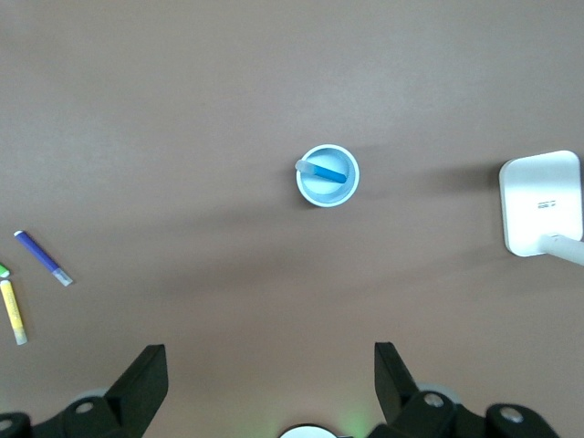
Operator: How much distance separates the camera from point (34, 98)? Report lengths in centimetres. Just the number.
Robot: 60.1
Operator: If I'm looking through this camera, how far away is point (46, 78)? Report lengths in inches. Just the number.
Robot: 23.4
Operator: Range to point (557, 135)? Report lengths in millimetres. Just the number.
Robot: 570
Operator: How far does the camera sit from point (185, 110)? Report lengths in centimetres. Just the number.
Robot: 59.4
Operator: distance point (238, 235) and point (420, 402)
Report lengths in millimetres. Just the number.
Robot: 547
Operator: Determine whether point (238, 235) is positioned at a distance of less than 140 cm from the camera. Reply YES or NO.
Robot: YES
